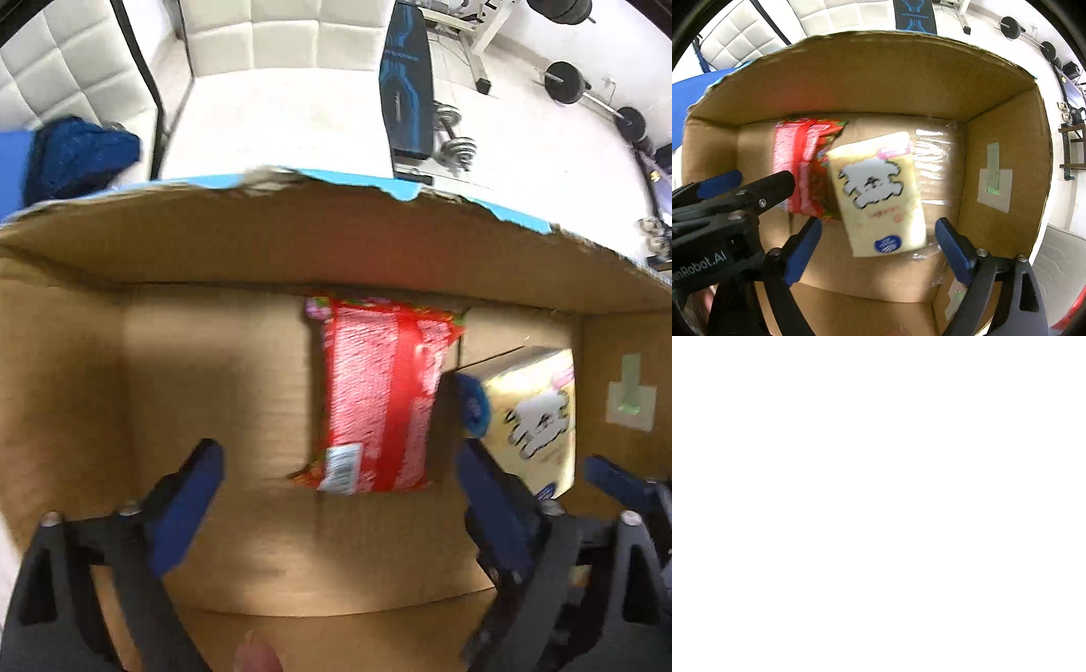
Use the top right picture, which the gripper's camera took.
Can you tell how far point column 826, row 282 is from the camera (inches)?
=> 7.0
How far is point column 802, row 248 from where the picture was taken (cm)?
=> 7.8
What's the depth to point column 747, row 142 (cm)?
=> 17.2
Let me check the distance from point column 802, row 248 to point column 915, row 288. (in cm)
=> 17.7
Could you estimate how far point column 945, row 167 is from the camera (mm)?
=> 163
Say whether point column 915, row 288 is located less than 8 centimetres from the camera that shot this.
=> no
